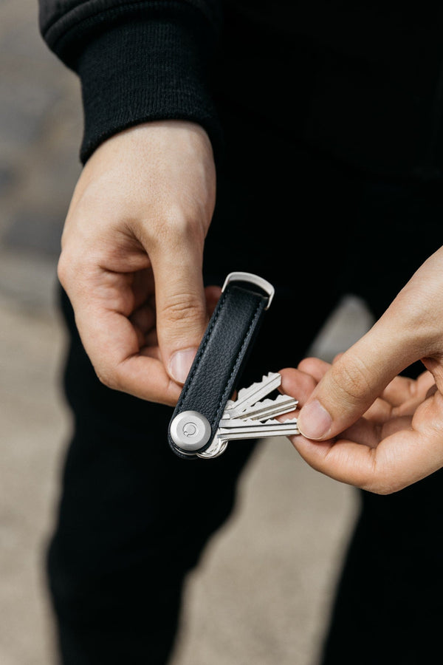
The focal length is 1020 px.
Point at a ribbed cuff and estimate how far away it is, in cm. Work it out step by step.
Location: (144, 80)
Opposite edges: (82, 91), (204, 69)
Size in the image = √((204 - 82)² + (91 - 69)²) = 124 px
True size ≈ 6.4 cm
Depth = focal length · true size / size in the image = 1020 · 6.4 / 124 = 52.6 cm
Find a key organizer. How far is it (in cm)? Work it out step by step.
Location: (219, 363)
Opposite edges: (181, 457), (255, 275)
Size in the image = √((255 - 181)² + (457 - 275)²) = 196 px
True size ≈ 9.9 cm
Depth = focal length · true size / size in the image = 1020 · 9.9 / 196 = 51.5 cm
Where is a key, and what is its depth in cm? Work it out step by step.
Location: (254, 416)
Opposite edges: (197, 453), (287, 394)
Size in the image = √((287 - 197)² + (453 - 394)²) = 108 px
True size ≈ 5.4 cm
Depth = focal length · true size / size in the image = 1020 · 5.4 / 108 = 51.0 cm
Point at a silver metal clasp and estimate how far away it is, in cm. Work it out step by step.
Location: (252, 281)
Opposite edges: (229, 274), (275, 292)
Size in the image = √((275 - 229)² + (292 - 274)²) = 49 px
True size ≈ 2.6 cm
Depth = focal length · true size / size in the image = 1020 · 2.6 / 49 = 54.1 cm
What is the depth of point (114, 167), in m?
0.506
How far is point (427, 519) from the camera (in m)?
0.613
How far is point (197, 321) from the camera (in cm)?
51.4
